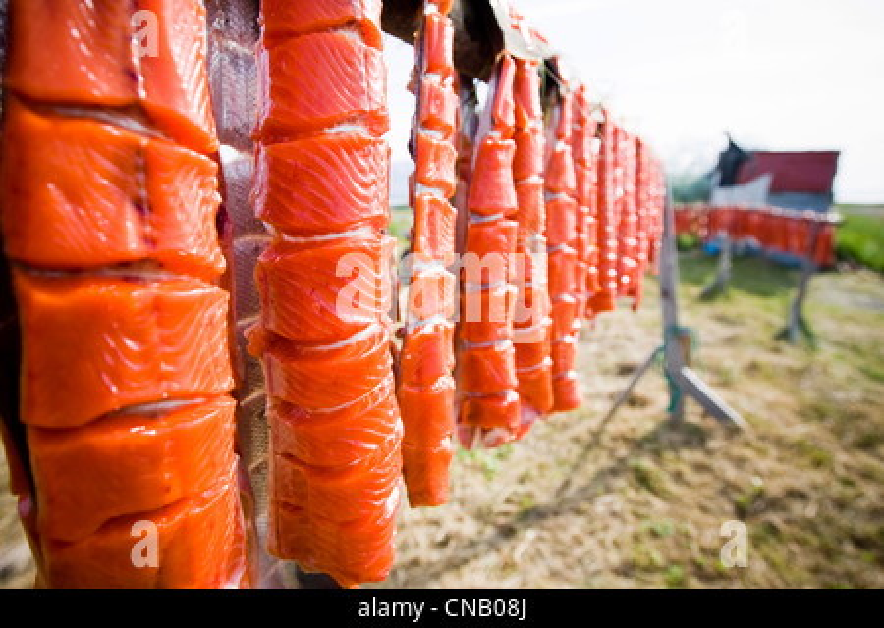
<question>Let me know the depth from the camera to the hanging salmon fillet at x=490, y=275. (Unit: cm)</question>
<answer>53.4</answer>
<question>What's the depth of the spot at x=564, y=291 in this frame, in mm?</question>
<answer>633</answer>
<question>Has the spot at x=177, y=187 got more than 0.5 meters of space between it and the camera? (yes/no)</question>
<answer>No.</answer>
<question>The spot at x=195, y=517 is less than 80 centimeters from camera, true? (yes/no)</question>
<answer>Yes.</answer>
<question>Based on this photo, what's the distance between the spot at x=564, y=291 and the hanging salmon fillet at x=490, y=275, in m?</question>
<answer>0.146</answer>
